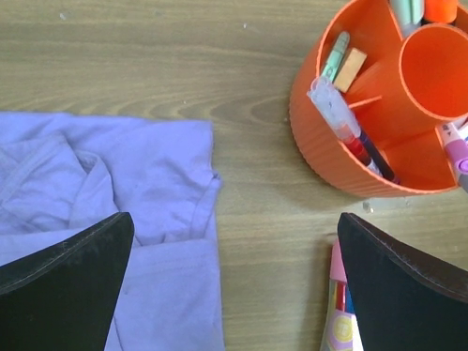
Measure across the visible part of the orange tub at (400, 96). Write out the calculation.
Real span ~ 12.7 cm
Edge pixels: (346, 191), (430, 24)
Span in pixels = sqrt((430 - 346)**2 + (191 - 24)**2) = 187 px
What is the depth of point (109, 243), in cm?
12.6
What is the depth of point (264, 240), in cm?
31.4
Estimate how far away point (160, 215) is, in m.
0.276
